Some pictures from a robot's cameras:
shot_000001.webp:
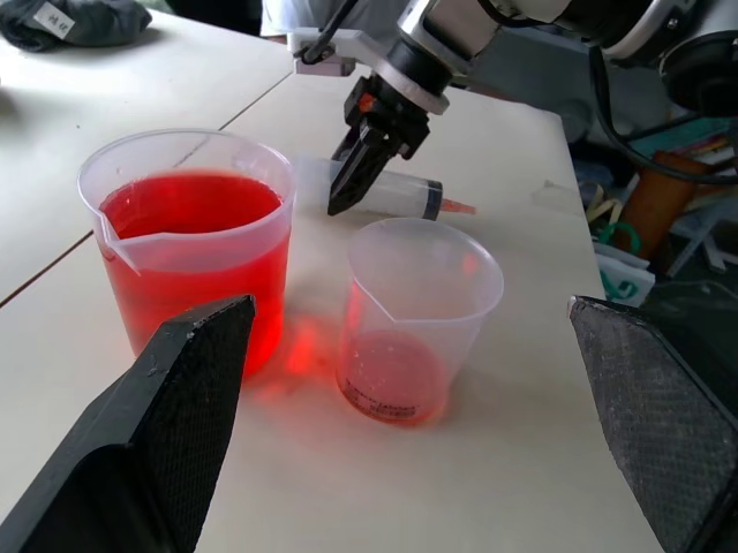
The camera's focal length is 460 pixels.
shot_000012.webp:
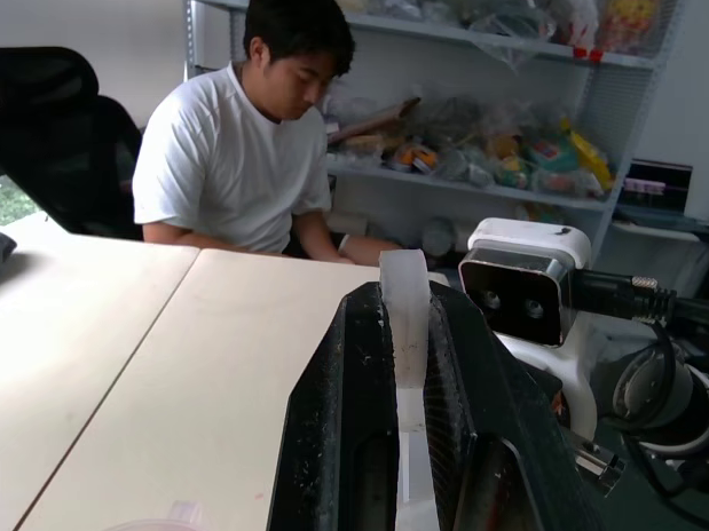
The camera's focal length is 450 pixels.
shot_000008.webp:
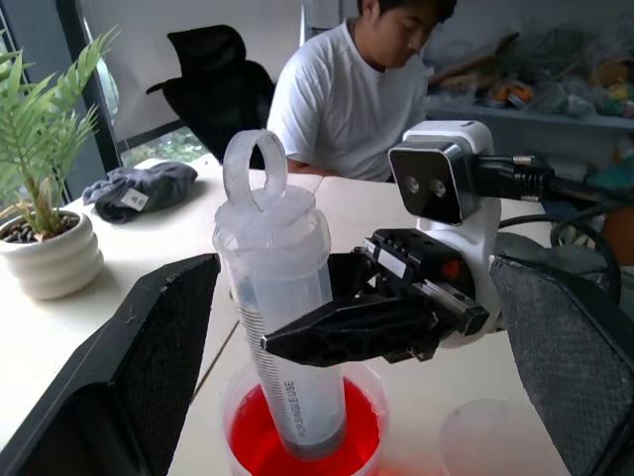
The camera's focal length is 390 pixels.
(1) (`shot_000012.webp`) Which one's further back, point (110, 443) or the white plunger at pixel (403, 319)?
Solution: point (110, 443)
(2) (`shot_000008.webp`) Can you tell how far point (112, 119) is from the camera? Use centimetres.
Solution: 100.7 cm
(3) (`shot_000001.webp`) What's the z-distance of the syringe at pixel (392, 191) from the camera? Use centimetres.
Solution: 36.5 cm
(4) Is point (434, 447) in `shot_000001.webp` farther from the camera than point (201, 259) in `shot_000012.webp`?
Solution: no
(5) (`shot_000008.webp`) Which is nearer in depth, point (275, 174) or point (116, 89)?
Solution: point (275, 174)
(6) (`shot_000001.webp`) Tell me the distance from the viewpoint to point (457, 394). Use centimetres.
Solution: 26.9 cm
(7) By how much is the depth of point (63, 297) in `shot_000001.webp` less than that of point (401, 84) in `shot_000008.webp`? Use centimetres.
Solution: 75.4 cm
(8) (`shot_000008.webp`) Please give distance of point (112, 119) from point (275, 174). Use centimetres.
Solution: 103.9 cm
